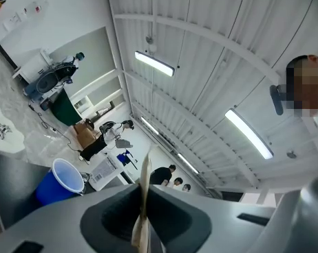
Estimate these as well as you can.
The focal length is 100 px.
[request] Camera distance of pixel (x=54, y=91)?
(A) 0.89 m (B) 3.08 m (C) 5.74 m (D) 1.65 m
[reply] (D)
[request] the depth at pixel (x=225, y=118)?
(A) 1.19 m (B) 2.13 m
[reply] (B)
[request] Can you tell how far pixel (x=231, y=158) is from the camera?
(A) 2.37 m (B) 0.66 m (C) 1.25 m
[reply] (A)
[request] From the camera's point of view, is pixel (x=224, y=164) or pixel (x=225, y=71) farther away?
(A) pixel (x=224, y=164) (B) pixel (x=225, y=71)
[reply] (A)
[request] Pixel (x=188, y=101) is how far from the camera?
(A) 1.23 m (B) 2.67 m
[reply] (B)
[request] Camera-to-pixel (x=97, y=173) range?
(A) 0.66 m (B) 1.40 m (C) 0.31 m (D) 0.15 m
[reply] (C)
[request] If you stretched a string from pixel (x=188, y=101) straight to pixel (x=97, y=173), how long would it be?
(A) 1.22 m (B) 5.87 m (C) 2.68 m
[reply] (C)
